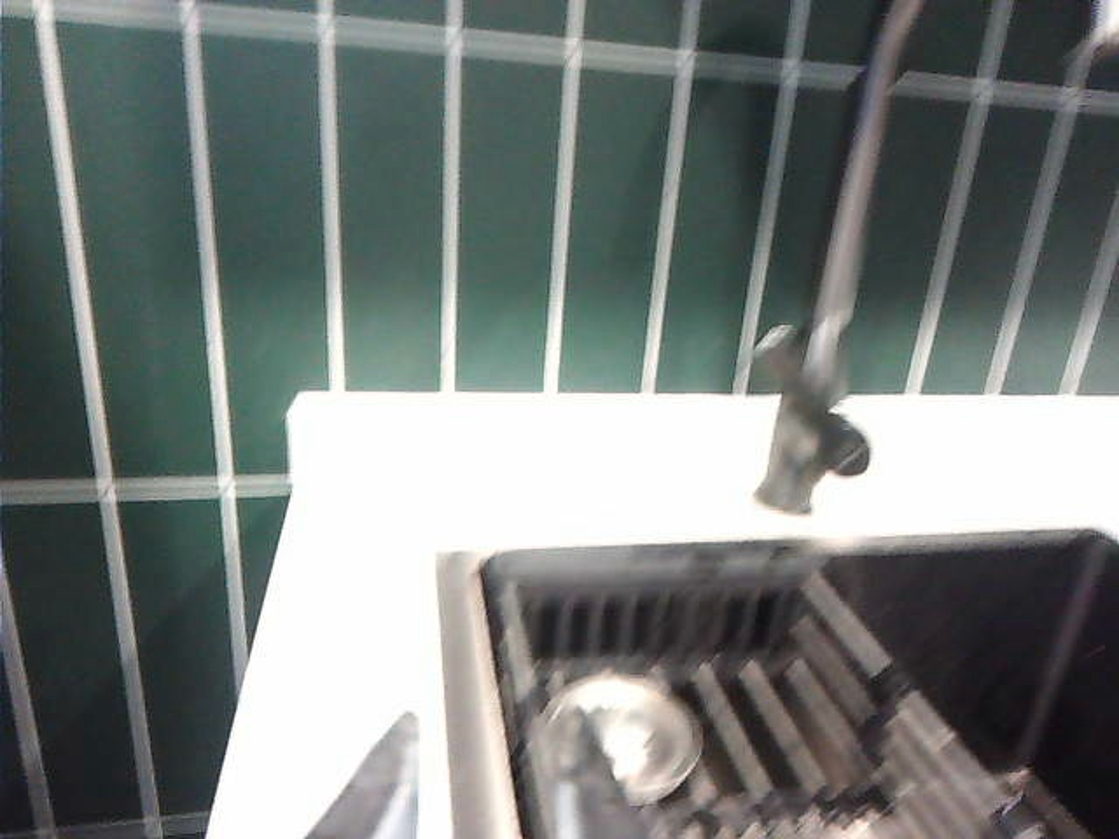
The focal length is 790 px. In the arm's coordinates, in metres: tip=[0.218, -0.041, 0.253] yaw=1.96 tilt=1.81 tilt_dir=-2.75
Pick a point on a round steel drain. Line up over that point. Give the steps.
Round steel drain: at (628, 731)
Going straight down, the gripper lands: below the image
Offset right in the image: about 0.046 m
Offset up in the image: about 0.285 m
Image right, in the arm's axes = (cos(yaw), sin(yaw)) = (cos(1.96), sin(1.96)) = (-0.379, 0.925)
Image up, in the arm's axes = (-sin(yaw), cos(yaw)) = (-0.925, -0.379)
Move = offset right * image right + offset up * image up = 0.046 * (-0.379, 0.925) + 0.285 * (-0.925, -0.379) = (-0.281, -0.065) m
Target = tip + move = (0.218, -0.041) + (-0.281, -0.065) = (-0.063, -0.106) m
Distance to move = sqrt((-0.281)^2 + (-0.065)^2) = 0.288 m
Lined up to begin with (within 0.02 m)? 0.288 >= 0.02, so no
